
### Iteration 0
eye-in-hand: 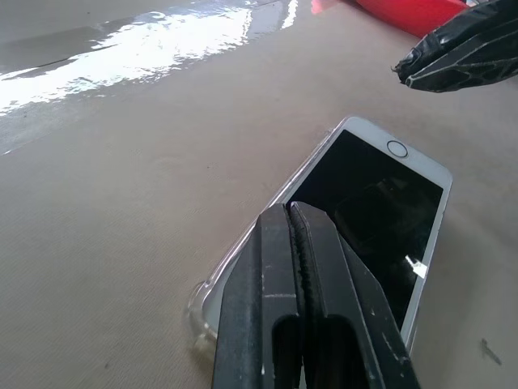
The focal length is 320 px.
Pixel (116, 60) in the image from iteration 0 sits 163 mm from the camera.

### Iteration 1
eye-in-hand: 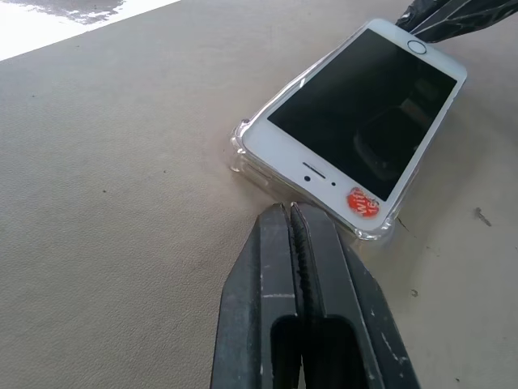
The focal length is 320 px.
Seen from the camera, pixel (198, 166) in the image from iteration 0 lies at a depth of 130 mm.
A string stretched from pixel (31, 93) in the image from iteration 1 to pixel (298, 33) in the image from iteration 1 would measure 129 mm.
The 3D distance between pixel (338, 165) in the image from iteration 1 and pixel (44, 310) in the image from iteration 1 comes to 96 mm.
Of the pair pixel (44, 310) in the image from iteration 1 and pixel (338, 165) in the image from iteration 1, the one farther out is pixel (338, 165) in the image from iteration 1.
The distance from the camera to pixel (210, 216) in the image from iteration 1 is 100 mm.
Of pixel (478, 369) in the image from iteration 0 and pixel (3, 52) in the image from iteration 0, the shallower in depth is pixel (478, 369) in the image from iteration 0.
